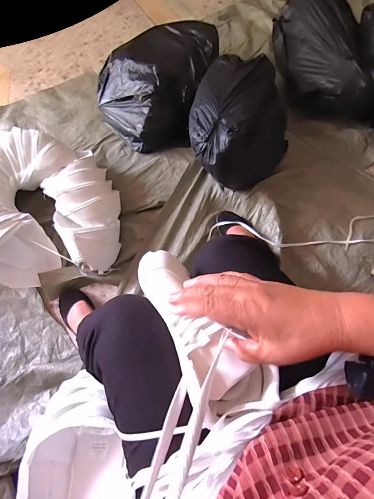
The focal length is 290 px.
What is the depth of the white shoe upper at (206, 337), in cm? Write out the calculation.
Endpoints: (159, 250), (231, 415)
Actual size ≈ 22.5 cm
Apparent size = √((231 − 159)² + (415 − 250)²) = 180 px
Distance from the camera = focal length × actual size / apparent size = 290 × 22.5 / 180 = 36.2 cm
